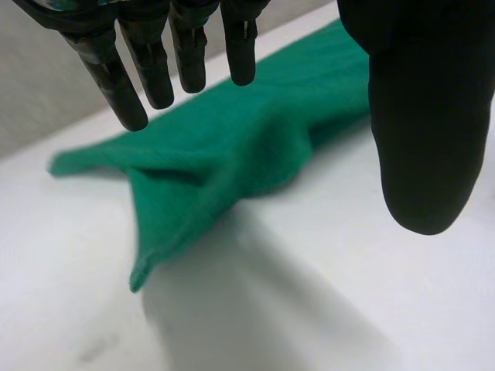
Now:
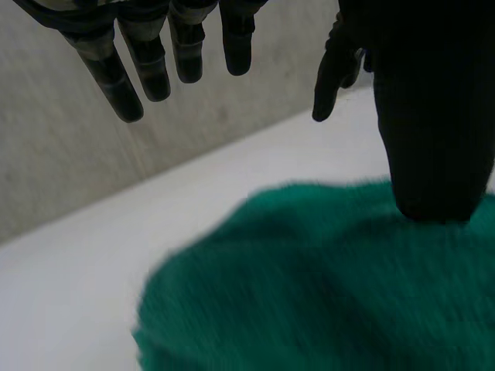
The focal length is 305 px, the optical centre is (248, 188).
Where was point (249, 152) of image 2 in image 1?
[279, 43]
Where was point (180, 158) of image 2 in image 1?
[214, 49]
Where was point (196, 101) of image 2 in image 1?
out of view
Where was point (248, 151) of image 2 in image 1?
[278, 42]
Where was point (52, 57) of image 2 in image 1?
out of view
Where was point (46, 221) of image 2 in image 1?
[108, 104]
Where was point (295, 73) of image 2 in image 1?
out of view
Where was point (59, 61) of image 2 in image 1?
out of view
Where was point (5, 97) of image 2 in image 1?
out of view
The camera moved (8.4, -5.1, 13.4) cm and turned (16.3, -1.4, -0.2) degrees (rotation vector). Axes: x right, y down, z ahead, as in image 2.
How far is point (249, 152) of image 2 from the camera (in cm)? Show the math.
Match in image 1: (279, 43)
Lens distortion: small
Without the rotation = (279, 43) rotated by (-16.3, 1.4, 0.2) degrees = (284, 139)
Parallax in x = 284 - 249 = 35 px
Pixels from centre = 284 - 248 = 36 px
Depth = (focal length · move right - pixels from centre · move ahead) / parallax = (305 · 8.4 - 36 · 13.4) / 35 = (2562 - 482.4) / 35 = 2079.6 / 35 = 59.4 cm
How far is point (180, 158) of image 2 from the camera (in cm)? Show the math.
Match in image 1: (214, 49)
Lens distortion: small
Without the rotation = (214, 49) rotated by (-16.3, 1.4, 0.2) degrees = (224, 144)
Parallax in x = 224 - 180 = 44 px
Pixels from centre = 224 - 248 = -24 px
Depth = (focal length · move right - pixels from centre · move ahead) / parallax = (305 · 8.4 - (-24) · 13.4) / 44 = (2562 - (-321.6)) / 44 = 2883.6 / 44 = 65.5 cm
